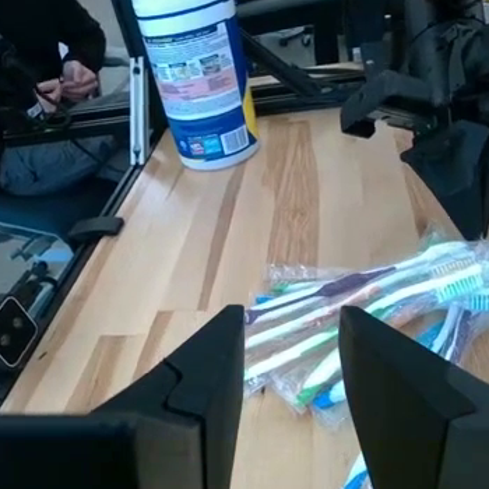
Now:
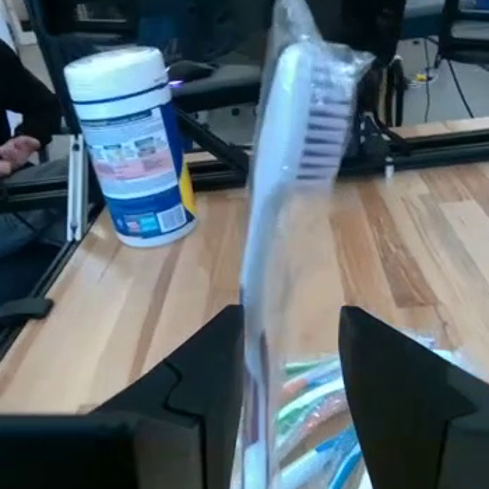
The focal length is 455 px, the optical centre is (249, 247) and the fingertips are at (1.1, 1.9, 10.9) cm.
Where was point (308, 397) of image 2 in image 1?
[385, 301]
